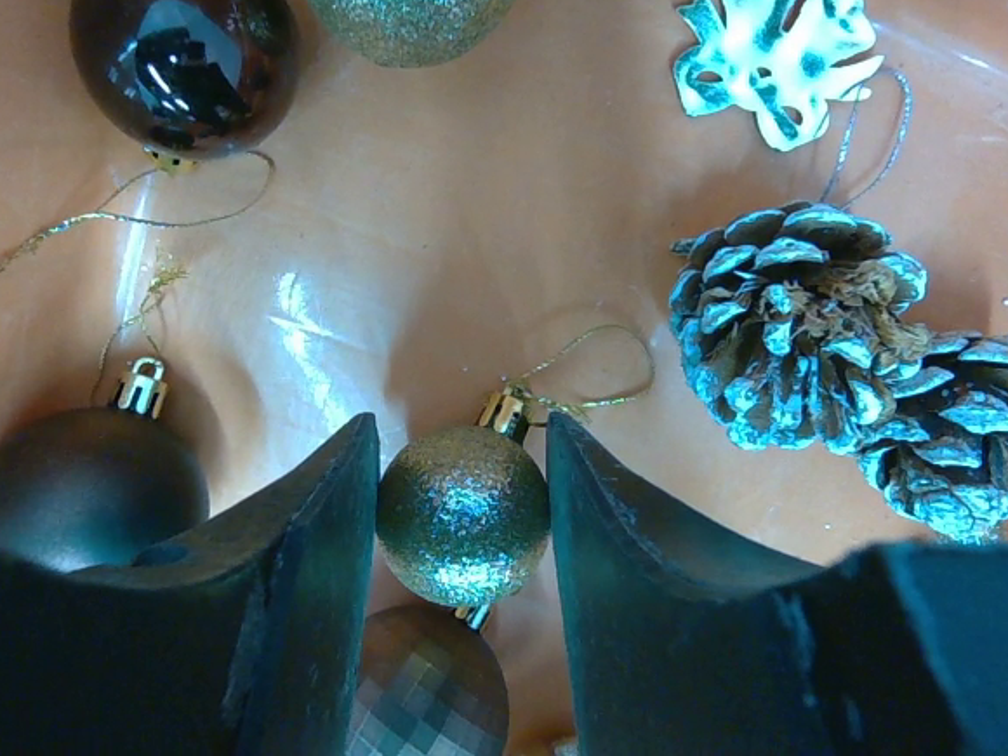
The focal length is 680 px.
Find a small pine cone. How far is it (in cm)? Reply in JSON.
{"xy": [791, 296], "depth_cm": 11.0}
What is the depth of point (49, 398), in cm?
14.8
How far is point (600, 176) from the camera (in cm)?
14.3
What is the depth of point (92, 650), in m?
0.034
